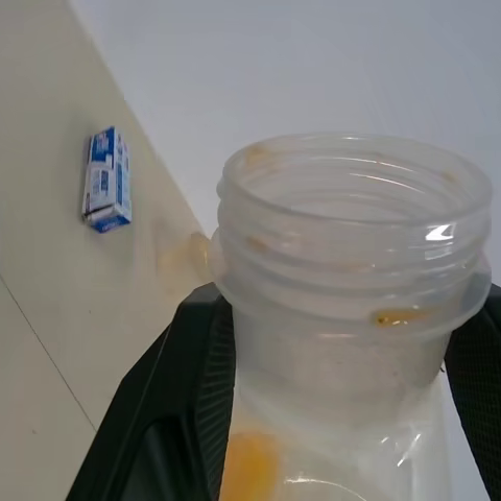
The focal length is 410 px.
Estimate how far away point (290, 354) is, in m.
0.075
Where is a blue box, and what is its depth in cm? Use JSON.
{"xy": [108, 181], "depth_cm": 43.7}
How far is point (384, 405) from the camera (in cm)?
8.7
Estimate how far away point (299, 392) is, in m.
0.084
